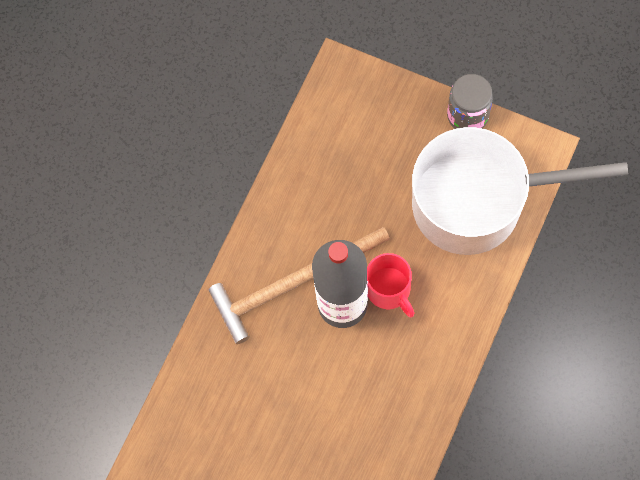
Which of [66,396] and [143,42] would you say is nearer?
[66,396]

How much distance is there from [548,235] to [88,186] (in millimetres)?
1091

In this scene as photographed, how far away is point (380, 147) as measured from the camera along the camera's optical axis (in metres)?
2.42

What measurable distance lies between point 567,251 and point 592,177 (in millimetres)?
825

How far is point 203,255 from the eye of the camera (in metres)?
3.09

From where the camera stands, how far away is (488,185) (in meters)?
2.39

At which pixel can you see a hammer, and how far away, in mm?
(273,290), 2322 mm

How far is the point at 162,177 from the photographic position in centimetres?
315.6

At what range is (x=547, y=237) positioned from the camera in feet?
10.09

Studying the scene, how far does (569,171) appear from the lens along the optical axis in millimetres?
2261

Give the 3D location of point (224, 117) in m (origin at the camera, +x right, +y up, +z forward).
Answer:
(-0.230, 0.296, 3.198)

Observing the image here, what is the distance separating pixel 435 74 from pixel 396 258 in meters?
1.03

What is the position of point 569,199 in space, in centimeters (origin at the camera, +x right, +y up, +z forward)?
(58.4, 9.5, 310.0)

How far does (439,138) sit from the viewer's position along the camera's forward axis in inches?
90.87

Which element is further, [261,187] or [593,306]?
[593,306]

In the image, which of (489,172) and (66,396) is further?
(66,396)

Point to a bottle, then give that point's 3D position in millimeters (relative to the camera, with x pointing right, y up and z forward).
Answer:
[340, 283], at (32, -69, 2087)

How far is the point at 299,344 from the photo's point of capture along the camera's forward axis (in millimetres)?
2316

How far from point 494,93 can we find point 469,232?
0.91m
